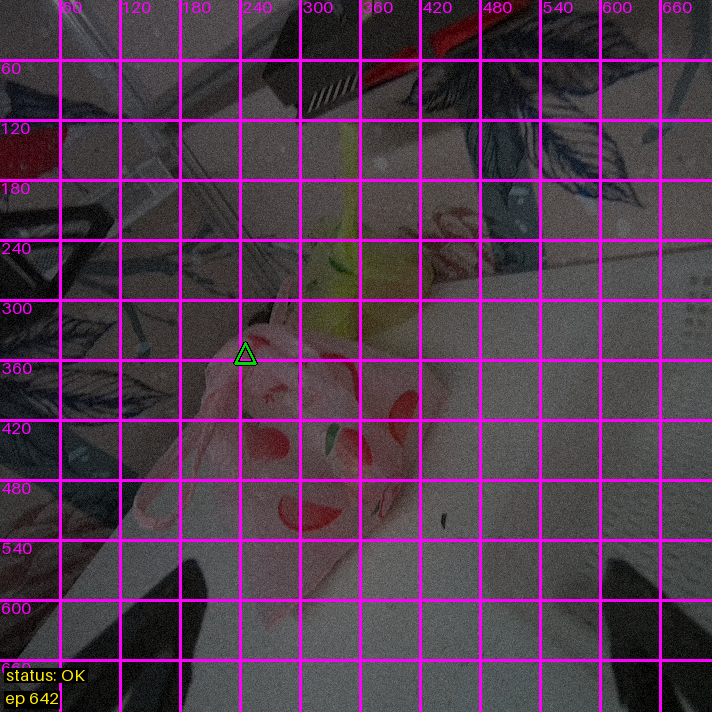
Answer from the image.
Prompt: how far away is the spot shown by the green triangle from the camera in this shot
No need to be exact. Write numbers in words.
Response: forty-one centimetres

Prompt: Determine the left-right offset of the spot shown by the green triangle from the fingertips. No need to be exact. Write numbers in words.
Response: sixteen centimetres to the left

